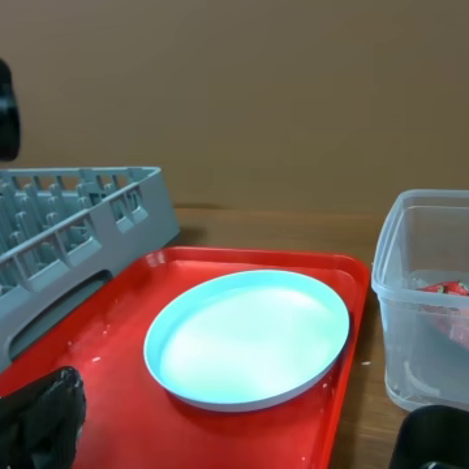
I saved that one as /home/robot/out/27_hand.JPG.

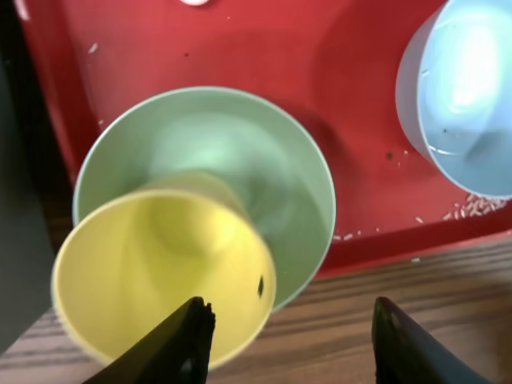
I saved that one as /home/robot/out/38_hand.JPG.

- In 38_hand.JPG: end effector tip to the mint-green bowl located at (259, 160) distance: 11.6 centimetres
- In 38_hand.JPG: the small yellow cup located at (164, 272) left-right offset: 6.6 centimetres to the left
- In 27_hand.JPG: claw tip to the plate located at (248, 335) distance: 31.3 centimetres
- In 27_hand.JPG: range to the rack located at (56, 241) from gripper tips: 42.5 centimetres
